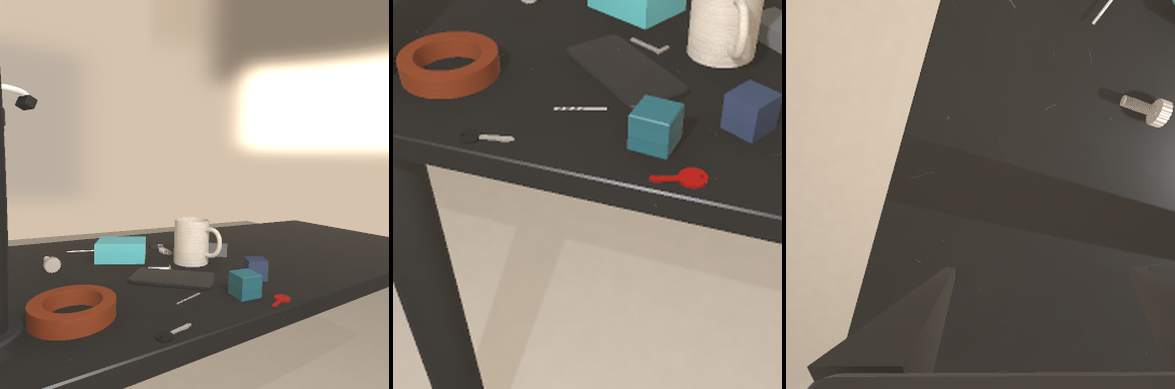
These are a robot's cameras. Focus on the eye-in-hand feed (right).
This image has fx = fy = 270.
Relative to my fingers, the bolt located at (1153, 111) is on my right.
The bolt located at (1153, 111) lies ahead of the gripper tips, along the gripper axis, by 0.18 m.
